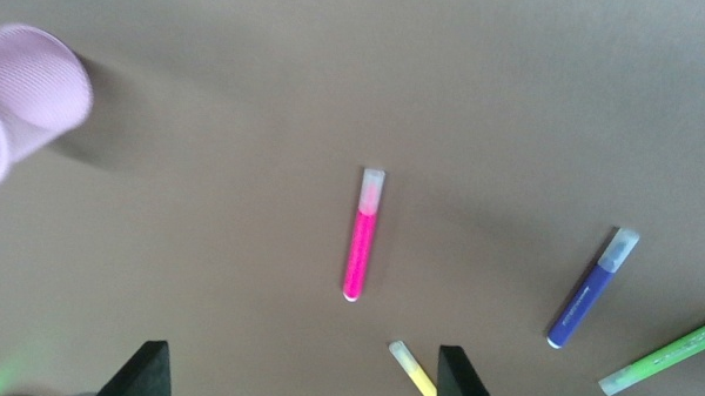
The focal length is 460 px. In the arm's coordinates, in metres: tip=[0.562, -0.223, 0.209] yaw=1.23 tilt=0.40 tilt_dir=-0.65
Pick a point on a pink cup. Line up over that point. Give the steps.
Pink cup: at (7, 101)
Spot straight below the gripper: (353, 154)
Offset right in the image ≈ -0.204 m
Offset up in the image ≈ 0.063 m
Image right, in the arm's axes = (cos(yaw), sin(yaw)) = (cos(1.23), sin(1.23)) = (0.334, 0.942)
Image up, in the arm's axes = (-sin(yaw), cos(yaw)) = (-0.942, 0.334)
Move = offset right × image right + offset up × image up = -0.204 × (0.334, 0.942) + 0.063 × (-0.942, 0.334) = (-0.127, -0.171) m
Goal = tip + move = (0.562, -0.223) + (-0.127, -0.171) = (0.435, -0.394) m
Length of the move = √((-0.127)² + (-0.171)²) = 0.213 m
Lined up to begin with (within 0.02 m)? 0.213 ≥ 0.02, so no
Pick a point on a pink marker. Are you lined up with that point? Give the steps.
Pink marker: at (360, 240)
Spot straight below the gripper: (353, 154)
Offset right in the image ≈ 0.006 m
Offset up in the image ≈ -0.074 m
Image right, in the arm's axes = (cos(yaw), sin(yaw)) = (cos(1.23), sin(1.23)) = (0.334, 0.942)
Image up, in the arm's axes = (-sin(yaw), cos(yaw)) = (-0.942, 0.334)
Move = offset right × image right + offset up × image up = 0.006 × (0.334, 0.942) + (-0.074) × (-0.942, 0.334) = (0.072, -0.019) m
Goal = tip + move = (0.562, -0.223) + (0.072, -0.019) = (0.634, -0.242) m
Length of the move = √(0.072² + (-0.019)²) = 0.074 m
Lined up (within 0.02 m)? 0.074 ≥ 0.02, so no
